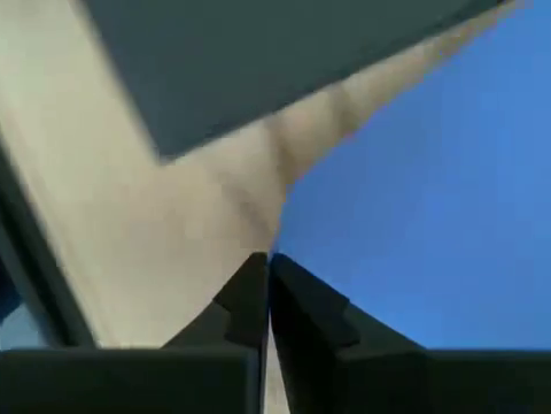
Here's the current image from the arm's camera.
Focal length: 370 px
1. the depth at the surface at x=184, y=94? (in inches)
That's 5.9 in.
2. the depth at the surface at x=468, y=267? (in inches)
That's 6.6 in.
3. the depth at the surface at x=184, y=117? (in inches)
That's 5.9 in.
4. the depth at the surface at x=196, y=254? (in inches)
That's 6.2 in.
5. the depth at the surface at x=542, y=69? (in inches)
That's 6.1 in.
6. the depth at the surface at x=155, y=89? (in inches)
That's 5.8 in.
